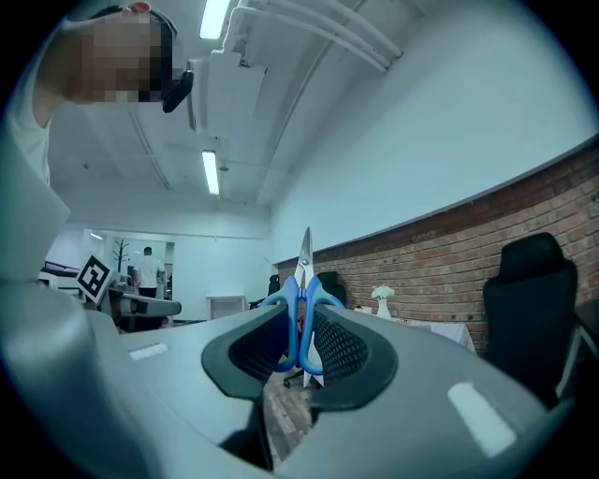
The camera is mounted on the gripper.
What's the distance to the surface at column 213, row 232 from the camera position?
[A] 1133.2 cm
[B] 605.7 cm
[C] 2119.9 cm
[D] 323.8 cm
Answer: D
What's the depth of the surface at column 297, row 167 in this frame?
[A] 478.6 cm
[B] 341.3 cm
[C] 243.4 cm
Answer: C
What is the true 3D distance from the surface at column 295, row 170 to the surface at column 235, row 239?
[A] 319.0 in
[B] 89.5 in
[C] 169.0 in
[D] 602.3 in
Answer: B
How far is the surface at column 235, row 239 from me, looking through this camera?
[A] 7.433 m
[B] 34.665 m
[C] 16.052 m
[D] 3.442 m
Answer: D
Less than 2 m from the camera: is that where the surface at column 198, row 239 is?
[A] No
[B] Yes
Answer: A
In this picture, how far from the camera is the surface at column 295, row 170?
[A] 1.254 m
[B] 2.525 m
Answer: B
